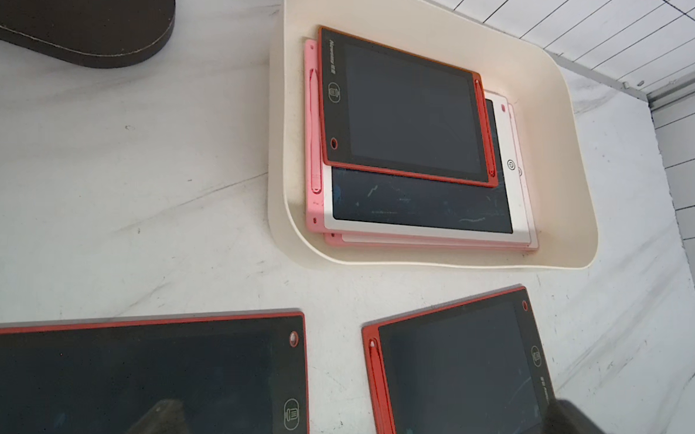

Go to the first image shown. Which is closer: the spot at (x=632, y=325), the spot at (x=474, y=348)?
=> The spot at (x=474, y=348).
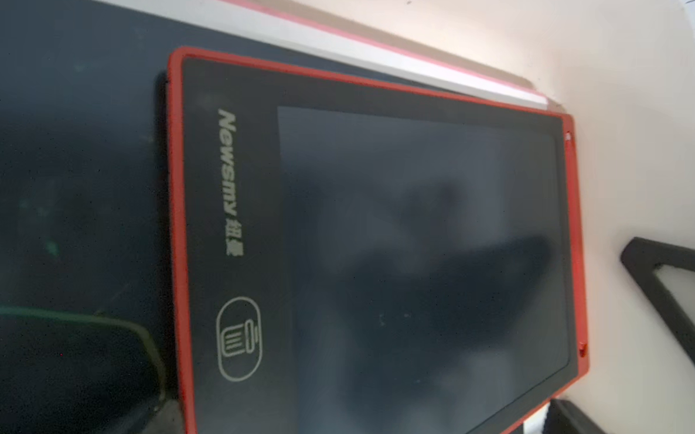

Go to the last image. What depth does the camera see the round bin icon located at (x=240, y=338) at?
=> Roughly 11.1 centimetres.
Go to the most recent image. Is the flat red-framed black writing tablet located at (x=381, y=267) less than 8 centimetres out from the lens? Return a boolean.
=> False
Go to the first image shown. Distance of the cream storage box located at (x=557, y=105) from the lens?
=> Roughly 48.1 centimetres.
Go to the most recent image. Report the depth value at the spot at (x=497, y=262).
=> Roughly 18.0 centimetres.
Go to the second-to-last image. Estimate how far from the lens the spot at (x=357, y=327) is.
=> Roughly 36.3 centimetres.
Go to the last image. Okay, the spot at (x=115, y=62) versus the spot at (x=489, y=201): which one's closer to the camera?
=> The spot at (x=115, y=62).
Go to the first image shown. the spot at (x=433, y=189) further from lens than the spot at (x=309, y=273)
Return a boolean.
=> True
